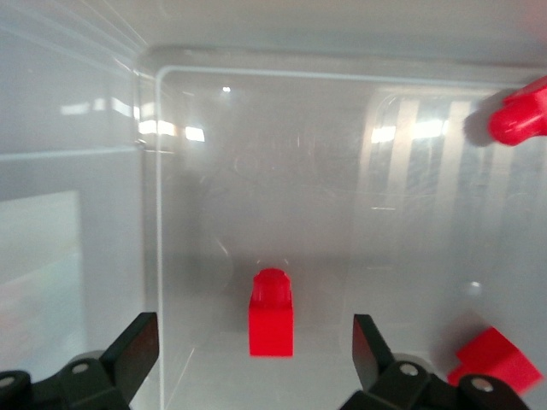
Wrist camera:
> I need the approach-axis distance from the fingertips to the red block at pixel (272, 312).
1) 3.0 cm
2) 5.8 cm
2
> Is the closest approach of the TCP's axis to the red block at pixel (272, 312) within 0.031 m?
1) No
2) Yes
2
